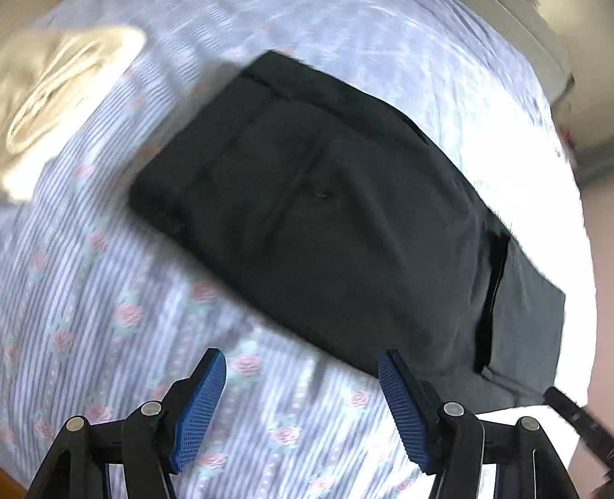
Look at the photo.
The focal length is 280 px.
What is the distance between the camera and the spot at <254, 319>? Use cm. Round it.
The range from the camera to the spot at <254, 319> is 21 cm.
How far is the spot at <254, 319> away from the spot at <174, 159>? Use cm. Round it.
A straight line from the spot at <254, 319> to the spot at <174, 159> would be 14 cm long.
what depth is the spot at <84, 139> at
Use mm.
Relative to the camera, the spot at <84, 139> sits at a depth of 194 mm.
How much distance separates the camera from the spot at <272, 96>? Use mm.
In camera coordinates, the spot at <272, 96> has a depth of 239 mm.
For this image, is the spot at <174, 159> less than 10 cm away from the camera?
no
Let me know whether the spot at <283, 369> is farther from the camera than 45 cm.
no
